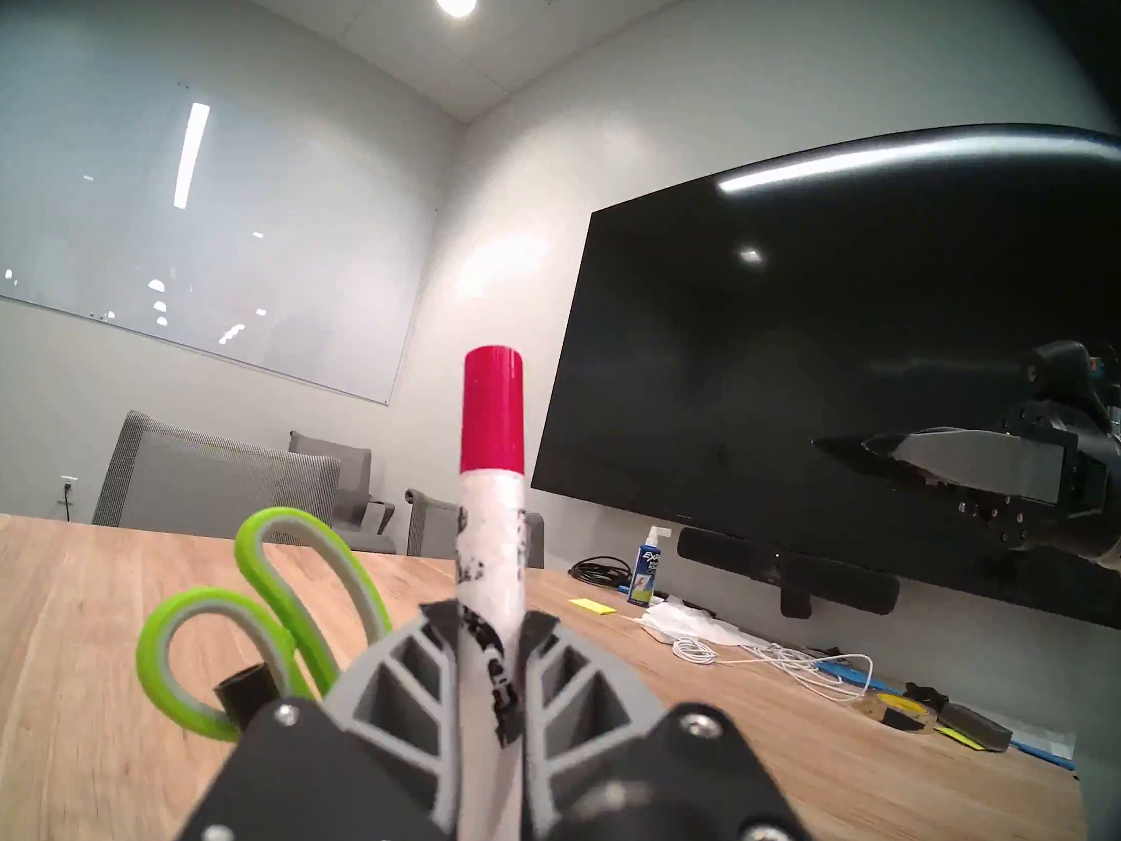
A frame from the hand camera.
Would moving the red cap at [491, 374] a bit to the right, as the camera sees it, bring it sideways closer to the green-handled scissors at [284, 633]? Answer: no
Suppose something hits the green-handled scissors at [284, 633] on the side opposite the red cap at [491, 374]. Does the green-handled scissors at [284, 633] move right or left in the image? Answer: right
